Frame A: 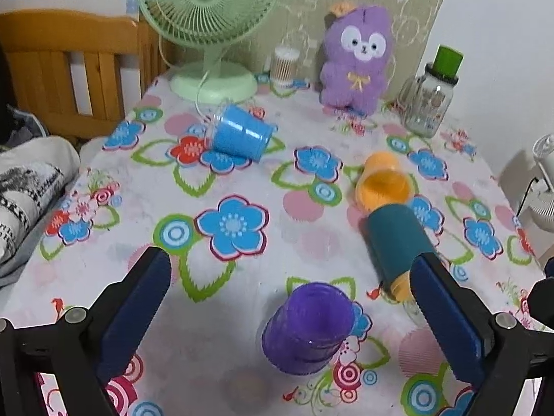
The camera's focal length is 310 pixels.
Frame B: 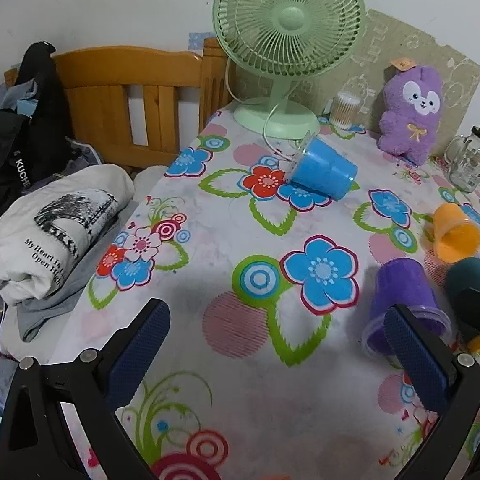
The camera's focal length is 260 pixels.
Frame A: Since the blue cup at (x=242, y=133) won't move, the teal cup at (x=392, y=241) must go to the left in the image to meet it.
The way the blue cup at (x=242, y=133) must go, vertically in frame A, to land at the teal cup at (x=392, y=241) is down.
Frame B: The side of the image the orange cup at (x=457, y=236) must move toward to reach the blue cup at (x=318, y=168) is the left.
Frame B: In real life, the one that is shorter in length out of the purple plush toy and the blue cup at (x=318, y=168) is the blue cup.
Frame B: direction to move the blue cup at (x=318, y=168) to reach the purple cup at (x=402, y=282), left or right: right
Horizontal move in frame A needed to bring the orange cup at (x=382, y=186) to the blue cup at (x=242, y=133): left.
